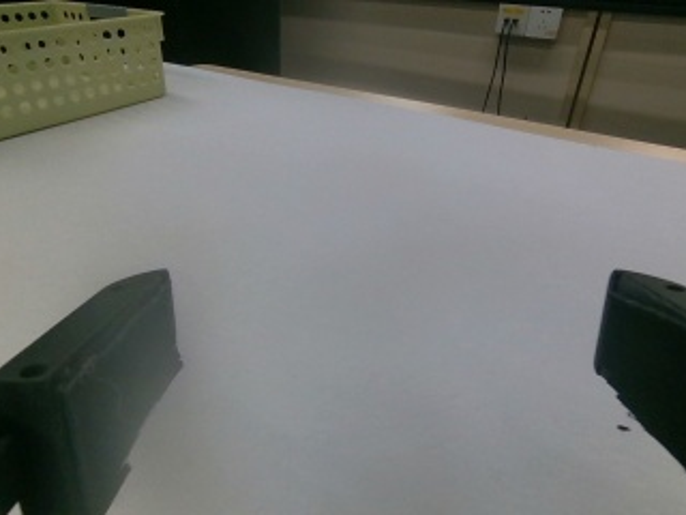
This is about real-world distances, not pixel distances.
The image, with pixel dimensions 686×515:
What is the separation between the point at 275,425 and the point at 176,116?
0.371m

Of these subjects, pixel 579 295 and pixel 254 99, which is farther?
pixel 254 99

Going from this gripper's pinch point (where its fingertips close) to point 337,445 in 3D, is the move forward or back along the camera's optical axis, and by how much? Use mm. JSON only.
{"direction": "forward", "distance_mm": 48}

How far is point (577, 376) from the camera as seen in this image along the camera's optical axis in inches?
7.36

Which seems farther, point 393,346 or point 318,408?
point 393,346

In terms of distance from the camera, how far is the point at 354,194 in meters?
0.319

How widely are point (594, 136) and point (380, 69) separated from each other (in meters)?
1.217

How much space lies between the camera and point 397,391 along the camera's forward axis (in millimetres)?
180

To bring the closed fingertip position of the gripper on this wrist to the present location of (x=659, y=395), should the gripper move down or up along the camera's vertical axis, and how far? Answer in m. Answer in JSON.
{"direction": "down", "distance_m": 0.018}

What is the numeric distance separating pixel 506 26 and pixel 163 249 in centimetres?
139.5

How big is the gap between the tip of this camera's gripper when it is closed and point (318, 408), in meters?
0.080

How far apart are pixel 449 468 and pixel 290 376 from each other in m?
0.068

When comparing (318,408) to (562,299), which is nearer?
(318,408)

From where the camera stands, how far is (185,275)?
240 mm

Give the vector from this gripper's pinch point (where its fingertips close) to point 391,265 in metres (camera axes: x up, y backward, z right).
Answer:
(0.002, -0.138, 0.017)

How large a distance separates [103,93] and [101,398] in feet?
1.557

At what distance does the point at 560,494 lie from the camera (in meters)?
0.147

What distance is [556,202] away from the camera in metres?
0.312

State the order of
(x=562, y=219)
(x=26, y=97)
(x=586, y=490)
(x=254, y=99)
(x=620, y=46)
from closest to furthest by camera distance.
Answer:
(x=586, y=490), (x=562, y=219), (x=26, y=97), (x=254, y=99), (x=620, y=46)

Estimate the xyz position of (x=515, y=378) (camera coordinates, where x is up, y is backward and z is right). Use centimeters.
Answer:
(-4.8, -18.6, 6.9)

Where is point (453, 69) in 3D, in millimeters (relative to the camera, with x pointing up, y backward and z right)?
(588, -1456, 346)

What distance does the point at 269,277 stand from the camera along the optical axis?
0.240 metres

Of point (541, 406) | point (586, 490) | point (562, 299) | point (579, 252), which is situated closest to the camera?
point (586, 490)

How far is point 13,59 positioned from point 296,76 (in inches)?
57.40

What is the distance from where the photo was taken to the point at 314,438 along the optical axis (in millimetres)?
163

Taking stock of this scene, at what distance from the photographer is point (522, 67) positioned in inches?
54.29

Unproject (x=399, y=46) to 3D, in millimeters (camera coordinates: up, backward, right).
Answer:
(684, -1504, 184)
